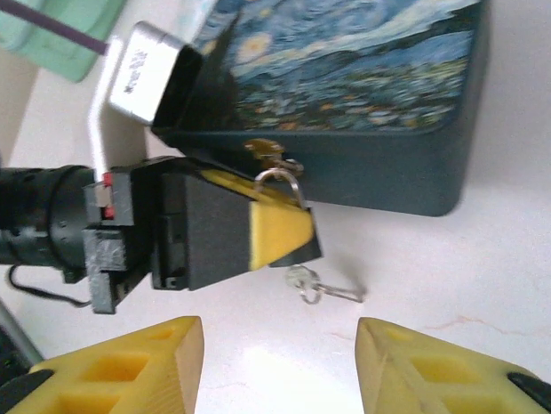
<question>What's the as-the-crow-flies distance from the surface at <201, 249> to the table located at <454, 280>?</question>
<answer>approx 0.149 m</answer>
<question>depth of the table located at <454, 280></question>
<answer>0.206 m from the camera.</answer>
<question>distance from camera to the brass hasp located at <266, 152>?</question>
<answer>The brass hasp located at <266, 152> sits about 0.175 m away.</answer>
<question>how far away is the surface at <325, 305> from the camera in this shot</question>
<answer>I'd say 0.246 m.</answer>
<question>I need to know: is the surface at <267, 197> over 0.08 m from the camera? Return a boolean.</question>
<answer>True</answer>
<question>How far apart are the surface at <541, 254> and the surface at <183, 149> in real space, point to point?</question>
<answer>Roughly 0.209 m.</answer>
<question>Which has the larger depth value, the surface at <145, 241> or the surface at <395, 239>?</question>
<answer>The surface at <395, 239> is deeper.</answer>
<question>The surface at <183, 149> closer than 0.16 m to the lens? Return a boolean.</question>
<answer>False</answer>
